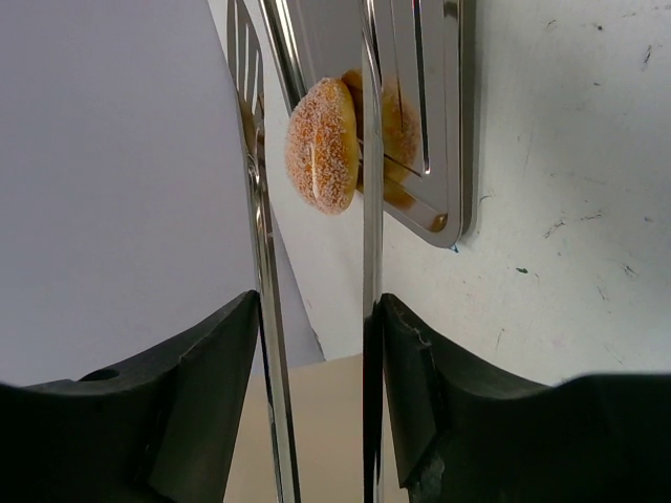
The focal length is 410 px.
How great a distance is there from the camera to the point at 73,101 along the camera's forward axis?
53.9 cm

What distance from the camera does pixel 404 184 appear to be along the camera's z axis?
0.298 meters

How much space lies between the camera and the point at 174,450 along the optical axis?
75 millimetres

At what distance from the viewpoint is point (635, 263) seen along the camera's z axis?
164 mm

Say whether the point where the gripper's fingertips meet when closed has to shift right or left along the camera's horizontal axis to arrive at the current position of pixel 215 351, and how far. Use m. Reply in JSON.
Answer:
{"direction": "left", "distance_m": 0.023}

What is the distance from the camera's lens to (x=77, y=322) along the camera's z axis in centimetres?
72.6

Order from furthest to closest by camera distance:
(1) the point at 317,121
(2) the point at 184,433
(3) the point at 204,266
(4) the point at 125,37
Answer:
(3) the point at 204,266 > (4) the point at 125,37 > (1) the point at 317,121 > (2) the point at 184,433

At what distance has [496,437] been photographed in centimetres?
5.0

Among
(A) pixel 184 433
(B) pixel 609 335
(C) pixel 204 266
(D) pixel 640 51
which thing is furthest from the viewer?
(C) pixel 204 266

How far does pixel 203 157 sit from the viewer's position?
2.226ft

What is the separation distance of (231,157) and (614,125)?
63.7 centimetres

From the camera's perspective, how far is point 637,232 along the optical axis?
0.157 meters

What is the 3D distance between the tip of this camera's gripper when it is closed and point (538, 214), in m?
0.122

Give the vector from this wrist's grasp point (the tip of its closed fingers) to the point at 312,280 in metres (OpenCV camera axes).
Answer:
(-0.037, 0.026, 0.625)

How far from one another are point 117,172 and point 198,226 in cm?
16.9

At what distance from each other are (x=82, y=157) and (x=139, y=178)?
84 millimetres

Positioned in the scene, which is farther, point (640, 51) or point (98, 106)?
point (98, 106)

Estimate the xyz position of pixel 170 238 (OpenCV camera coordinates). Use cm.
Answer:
(-29.6, -3.5, 73.3)

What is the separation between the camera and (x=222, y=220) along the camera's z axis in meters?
0.769

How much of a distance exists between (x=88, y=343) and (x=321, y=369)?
0.536 metres

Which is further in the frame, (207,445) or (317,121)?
(317,121)

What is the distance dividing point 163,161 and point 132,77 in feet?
0.430

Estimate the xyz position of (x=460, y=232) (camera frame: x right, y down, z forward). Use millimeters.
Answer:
(76, -16, 250)

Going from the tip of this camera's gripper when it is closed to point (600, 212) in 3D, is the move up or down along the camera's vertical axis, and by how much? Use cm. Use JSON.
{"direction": "up", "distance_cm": 3.5}

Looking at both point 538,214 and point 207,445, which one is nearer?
point 207,445

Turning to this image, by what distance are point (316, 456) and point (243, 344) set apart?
289 millimetres

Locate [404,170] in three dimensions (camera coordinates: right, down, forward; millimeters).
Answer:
(48, -61, 289)
